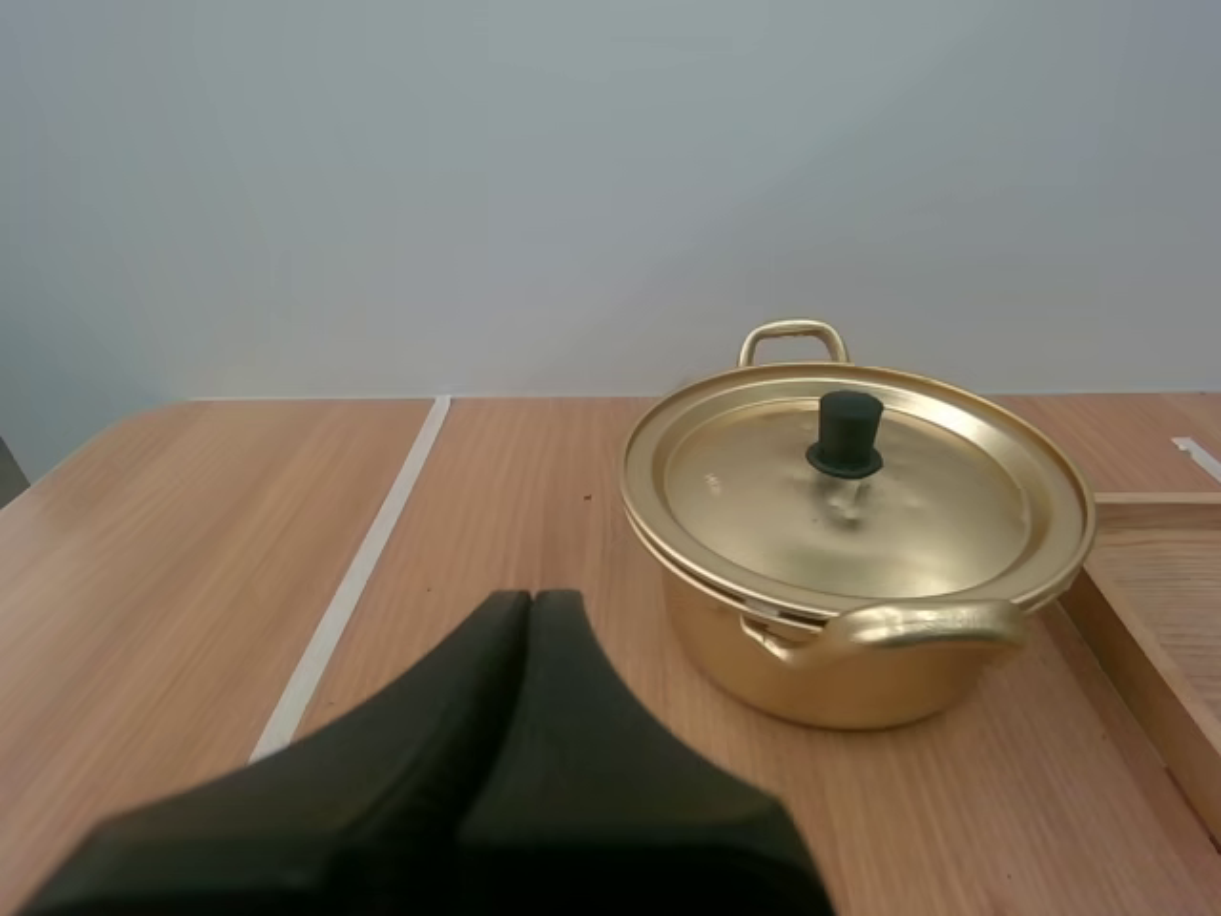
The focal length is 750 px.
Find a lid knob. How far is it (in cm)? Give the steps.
Position in the image: (849, 415)
Edges: (838, 478), (862, 393)
Size in the image = √((862 - 838)² + (478 - 393)²) = 88 px
Physical size ≈ 3.2 cm
Distance from the camera = focal length · physical size / size in the image = 750 · 3.2 / 88 = 27.3 cm
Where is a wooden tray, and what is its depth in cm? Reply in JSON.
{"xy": [1141, 605], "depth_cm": 30.4}
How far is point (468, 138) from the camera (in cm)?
41.5
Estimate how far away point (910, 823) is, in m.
0.237
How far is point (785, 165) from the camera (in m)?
0.415
